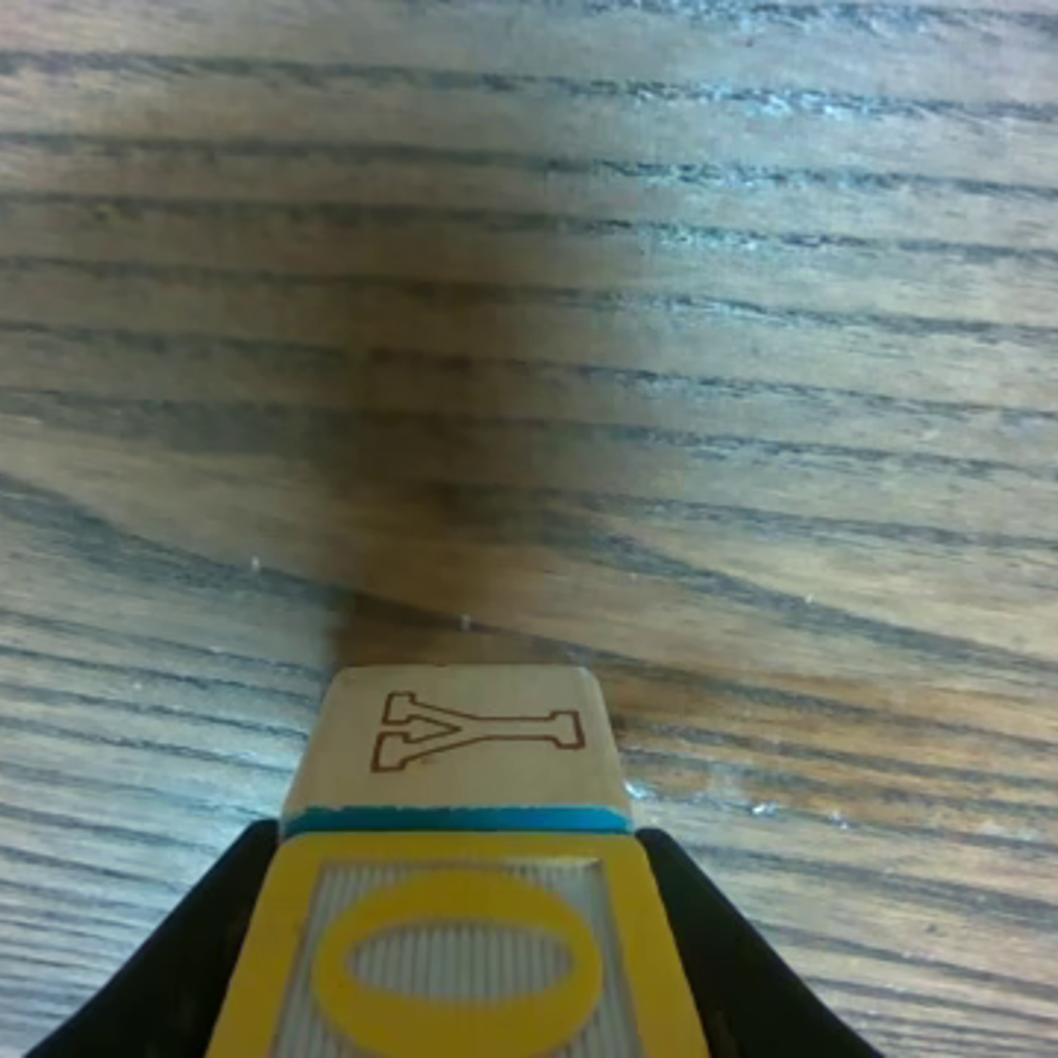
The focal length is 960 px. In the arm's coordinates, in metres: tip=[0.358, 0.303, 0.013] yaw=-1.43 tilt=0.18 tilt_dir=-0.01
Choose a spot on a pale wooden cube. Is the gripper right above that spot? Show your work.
Pale wooden cube: at (454, 747)
Spot straight below the gripper: (483, 782)
Gap right in the image ~ -0.003 m
Gap up in the image ~ 0.016 m
Image right, in the arm's axes = (cos(yaw), sin(yaw)) = (cos(-1.43), sin(-1.43)) = (0.140, -0.990)
Image up, in the arm's axes = (-sin(yaw), cos(yaw)) = (0.990, 0.140)
Move = gap right * image right + gap up * image up = -0.003 * (0.140, -0.990) + 0.016 * (0.990, 0.140) = (0.015, 0.005) m
New position = tip + move = (0.358, 0.303) + (0.015, 0.005) = (0.373, 0.308) m
Length of the move = sqrt(0.015**2 + 0.005**2) = 0.016 m
Lined up (within 0.02 m)? 0.016 < 0.02, so yes
